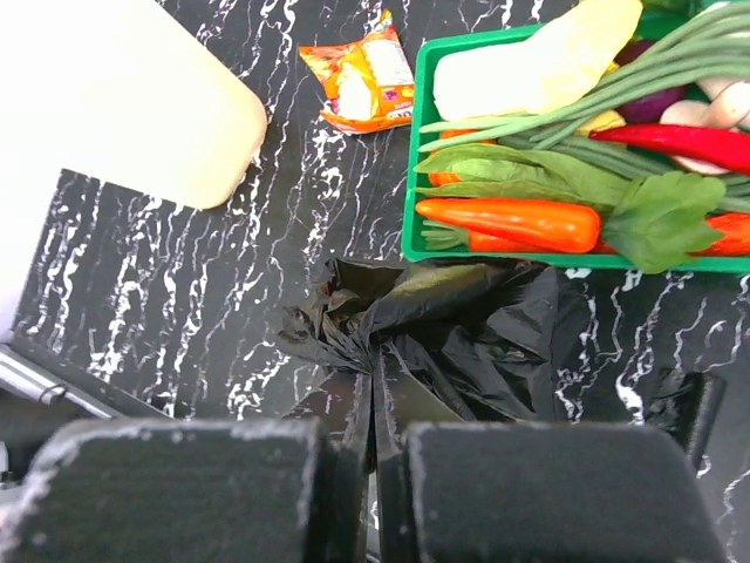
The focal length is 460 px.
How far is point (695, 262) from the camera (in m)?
0.386
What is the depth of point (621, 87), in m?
0.394
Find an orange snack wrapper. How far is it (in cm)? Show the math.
Position in the image: (366, 80)
Edge pixels: (349, 44), (380, 131)
Span in the image = √((380 - 349)² + (131 - 44)²) = 92 px
Real span ≈ 11.6 cm
Depth = focal length · real span / span in the image = 460 · 11.6 / 92 = 58.0 cm
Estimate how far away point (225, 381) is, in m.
0.618
